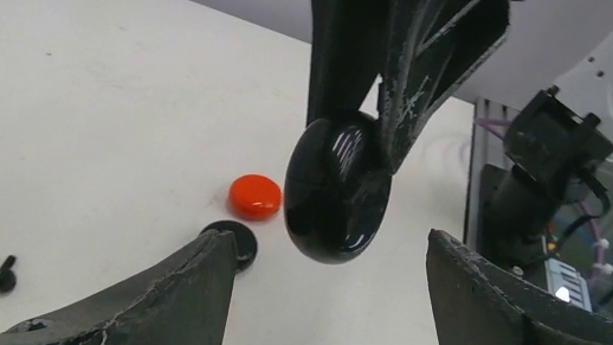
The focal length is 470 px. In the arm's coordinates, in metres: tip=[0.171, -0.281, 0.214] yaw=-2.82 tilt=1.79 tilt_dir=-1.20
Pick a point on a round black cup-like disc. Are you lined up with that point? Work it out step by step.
Round black cup-like disc: at (245, 236)
Spot straight below the gripper: (328, 241)
Gap right in the image ≈ -0.033 m
Gap up in the image ≈ 0.167 m
Image right, in the arm's axes = (cos(yaw), sin(yaw)) = (cos(-2.82), sin(-2.82)) = (-0.949, -0.316)
Image up, in the arm's axes = (-sin(yaw), cos(yaw)) = (0.316, -0.949)
Move = gap right × image right + gap up × image up = -0.033 × (-0.949, -0.316) + 0.167 × (0.316, -0.949) = (0.084, -0.148) m
Goal = tip + move = (0.171, -0.281) + (0.084, -0.148) = (0.255, -0.429) m
Length of the move = √(0.084² + (-0.148)²) = 0.170 m
Lined up (within 0.02 m)? 0.170 ≥ 0.02, so no
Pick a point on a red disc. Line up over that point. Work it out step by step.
Red disc: at (255, 197)
Spot straight below the gripper: (328, 241)
Gap right in the image ≈ -0.032 m
Gap up in the image ≈ 0.215 m
Image right, in the arm's axes = (cos(yaw), sin(yaw)) = (cos(-2.82), sin(-2.82)) = (-0.949, -0.316)
Image up, in the arm's axes = (-sin(yaw), cos(yaw)) = (0.316, -0.949)
Move = gap right × image right + gap up × image up = -0.032 × (-0.949, -0.316) + 0.215 × (0.316, -0.949) = (0.098, -0.194) m
Goal = tip + move = (0.171, -0.281) + (0.098, -0.194) = (0.269, -0.475) m
Length of the move = √(0.098² + (-0.194)²) = 0.217 m
Lined up before moving (within 0.02 m)? 0.217 ≥ 0.02, so no
